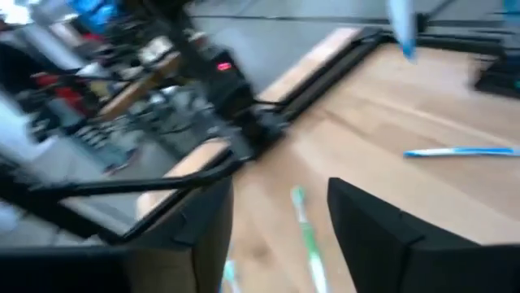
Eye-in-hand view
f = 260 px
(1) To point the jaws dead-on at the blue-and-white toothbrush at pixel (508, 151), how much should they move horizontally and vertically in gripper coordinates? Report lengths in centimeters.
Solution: 29.6 cm to the right, then 6.6 cm down
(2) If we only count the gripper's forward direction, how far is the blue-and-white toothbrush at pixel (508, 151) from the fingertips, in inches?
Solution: 7.9 in
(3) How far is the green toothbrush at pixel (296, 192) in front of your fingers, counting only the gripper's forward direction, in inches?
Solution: 11.5 in
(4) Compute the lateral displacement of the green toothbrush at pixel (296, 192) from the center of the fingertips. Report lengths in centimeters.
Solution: 5.4 cm to the right
